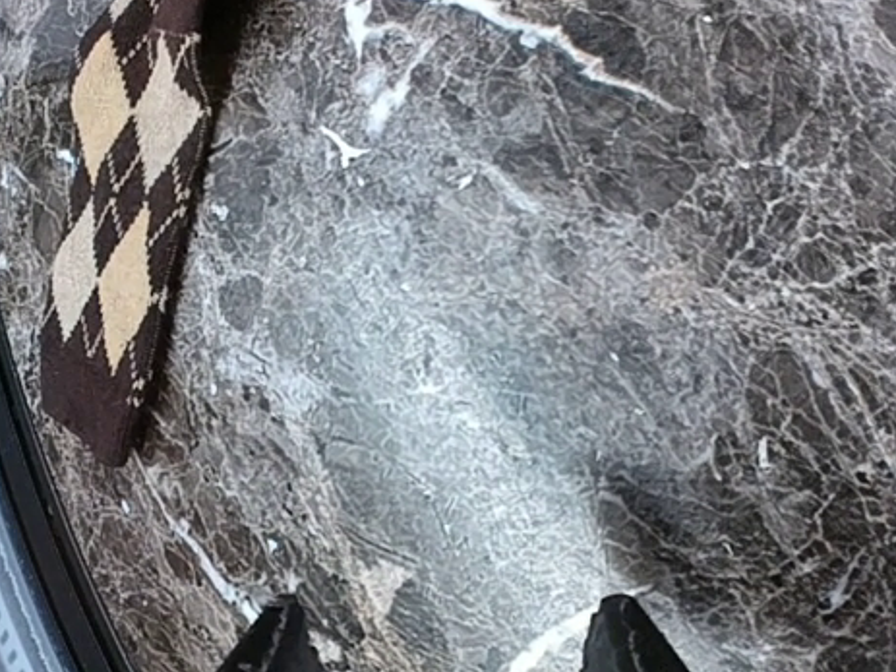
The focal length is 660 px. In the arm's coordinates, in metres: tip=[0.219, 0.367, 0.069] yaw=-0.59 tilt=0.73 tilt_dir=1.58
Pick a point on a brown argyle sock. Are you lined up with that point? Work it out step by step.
Brown argyle sock: at (142, 109)
Where the gripper would land if it went straight down: (583, 544)
Error right in the image: about -0.142 m
Error up in the image: about 0.125 m
Image right, in the arm's axes = (cos(yaw), sin(yaw)) = (cos(-0.59), sin(-0.59)) = (0.831, -0.556)
Image up, in the arm's axes = (-sin(yaw), cos(yaw)) = (0.556, 0.831)
Move = error right * image right + error up * image up = -0.142 * (0.831, -0.556) + 0.125 * (0.556, 0.831) = (-0.049, 0.183) m
Target = tip + move = (0.219, 0.367) + (-0.049, 0.183) = (0.170, 0.550) m
Length of the move = sqrt((-0.049)^2 + 0.183^2) = 0.189 m
Lined up (within 0.02 m)? 0.189 >= 0.02, so no
